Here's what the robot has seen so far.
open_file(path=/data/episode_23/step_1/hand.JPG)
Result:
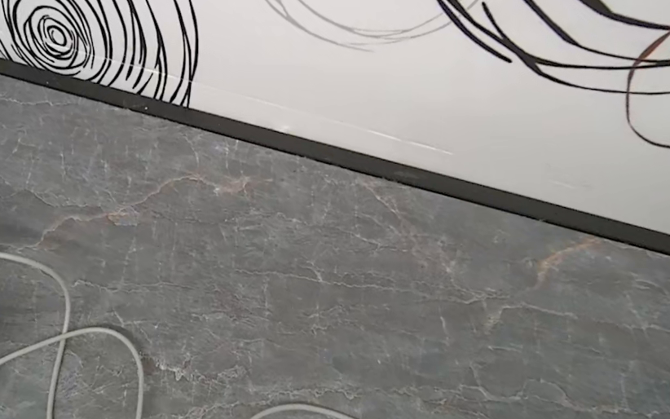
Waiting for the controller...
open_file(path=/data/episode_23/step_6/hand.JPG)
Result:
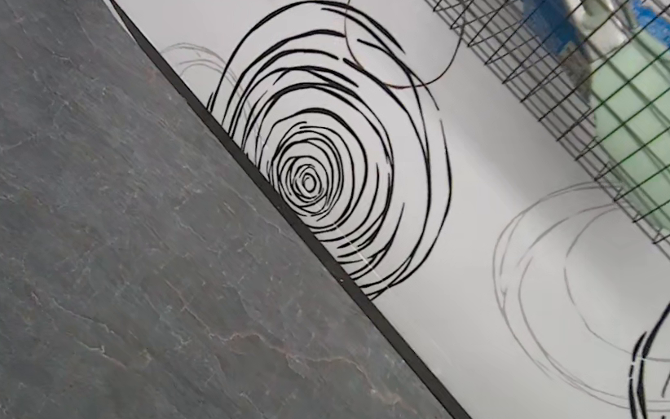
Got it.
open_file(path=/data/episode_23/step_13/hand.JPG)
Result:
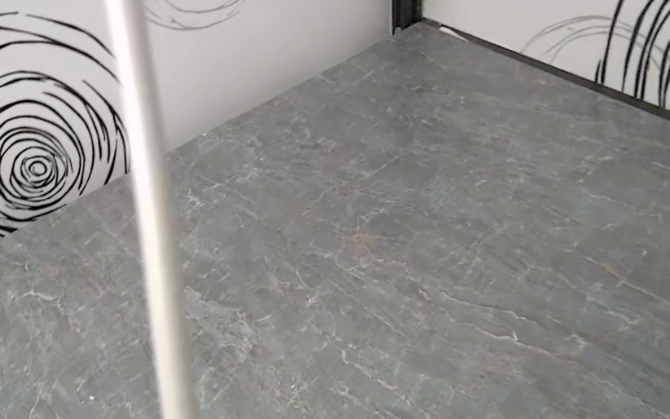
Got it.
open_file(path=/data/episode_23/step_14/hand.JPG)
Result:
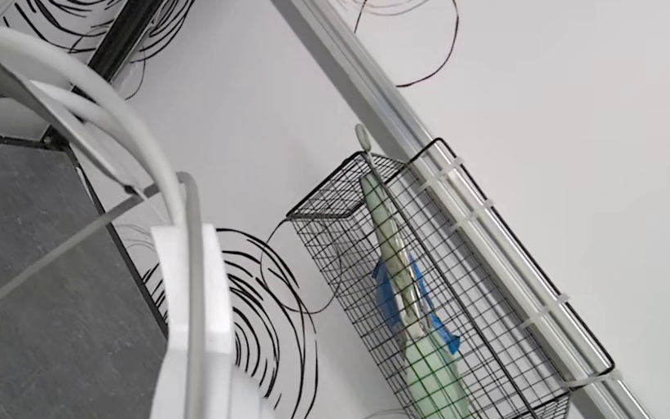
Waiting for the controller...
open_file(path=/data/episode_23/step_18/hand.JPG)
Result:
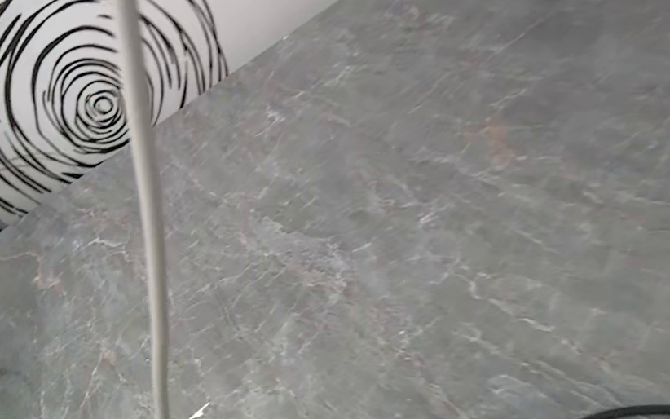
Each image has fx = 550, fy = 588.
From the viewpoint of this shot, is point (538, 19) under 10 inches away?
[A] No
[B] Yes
A

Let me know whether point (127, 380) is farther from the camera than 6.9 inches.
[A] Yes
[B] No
A

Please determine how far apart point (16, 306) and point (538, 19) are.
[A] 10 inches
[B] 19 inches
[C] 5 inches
B

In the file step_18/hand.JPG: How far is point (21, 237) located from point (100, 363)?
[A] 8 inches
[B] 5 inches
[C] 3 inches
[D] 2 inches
A

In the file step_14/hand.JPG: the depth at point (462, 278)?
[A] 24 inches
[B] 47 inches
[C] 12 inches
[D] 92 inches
A

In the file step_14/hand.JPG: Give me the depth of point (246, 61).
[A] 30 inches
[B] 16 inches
A

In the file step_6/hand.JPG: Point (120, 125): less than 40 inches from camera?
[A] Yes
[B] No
A

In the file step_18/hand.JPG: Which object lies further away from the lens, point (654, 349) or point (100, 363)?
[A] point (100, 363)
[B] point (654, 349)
A

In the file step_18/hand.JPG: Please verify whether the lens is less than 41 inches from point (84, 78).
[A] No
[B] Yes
B

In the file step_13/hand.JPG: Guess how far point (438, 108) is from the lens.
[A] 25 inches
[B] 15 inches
A

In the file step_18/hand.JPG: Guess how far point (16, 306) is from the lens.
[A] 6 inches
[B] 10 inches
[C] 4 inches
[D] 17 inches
D

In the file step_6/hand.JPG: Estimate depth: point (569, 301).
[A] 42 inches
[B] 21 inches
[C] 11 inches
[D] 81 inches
B

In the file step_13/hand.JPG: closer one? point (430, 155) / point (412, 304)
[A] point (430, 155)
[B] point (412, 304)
B

